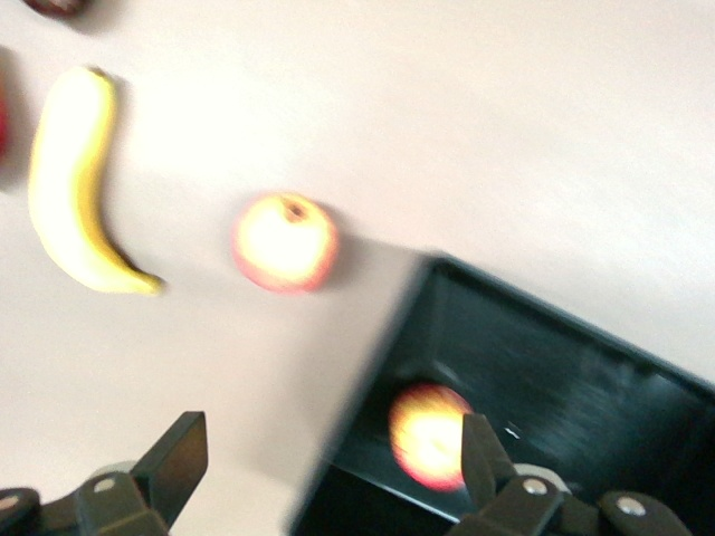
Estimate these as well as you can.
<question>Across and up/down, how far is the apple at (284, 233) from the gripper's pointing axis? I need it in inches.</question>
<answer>left by 1.8, up by 3.0</answer>
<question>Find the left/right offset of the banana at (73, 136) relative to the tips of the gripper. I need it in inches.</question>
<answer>left by 9.1</answer>
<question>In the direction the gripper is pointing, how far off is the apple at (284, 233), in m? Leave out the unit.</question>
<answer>0.155</answer>
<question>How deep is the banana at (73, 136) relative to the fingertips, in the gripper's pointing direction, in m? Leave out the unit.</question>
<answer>0.207</answer>
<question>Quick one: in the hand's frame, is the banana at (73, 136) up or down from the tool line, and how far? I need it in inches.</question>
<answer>up by 6.2</answer>
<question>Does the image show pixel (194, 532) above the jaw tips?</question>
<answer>no</answer>
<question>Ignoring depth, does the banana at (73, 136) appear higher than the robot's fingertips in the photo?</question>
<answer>yes</answer>
